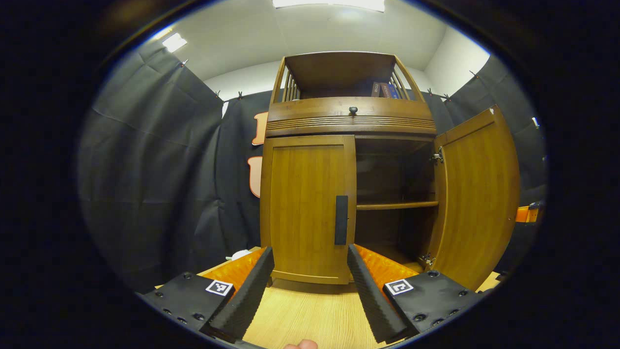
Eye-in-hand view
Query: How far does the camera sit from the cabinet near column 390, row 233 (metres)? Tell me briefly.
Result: The cabinet near column 390, row 233 sits 0.701 metres from the camera.
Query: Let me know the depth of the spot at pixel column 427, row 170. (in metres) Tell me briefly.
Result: The depth of the spot at pixel column 427, row 170 is 0.444 metres.
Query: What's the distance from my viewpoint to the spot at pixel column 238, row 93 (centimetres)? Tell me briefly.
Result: The camera sees the spot at pixel column 238, row 93 at a depth of 124.1 centimetres.
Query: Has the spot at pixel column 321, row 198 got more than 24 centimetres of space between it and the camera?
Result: yes
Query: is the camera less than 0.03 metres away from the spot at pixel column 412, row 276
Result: no
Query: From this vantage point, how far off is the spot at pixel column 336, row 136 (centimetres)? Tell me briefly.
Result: From the lens, the spot at pixel column 336, row 136 is about 44.2 centimetres away.
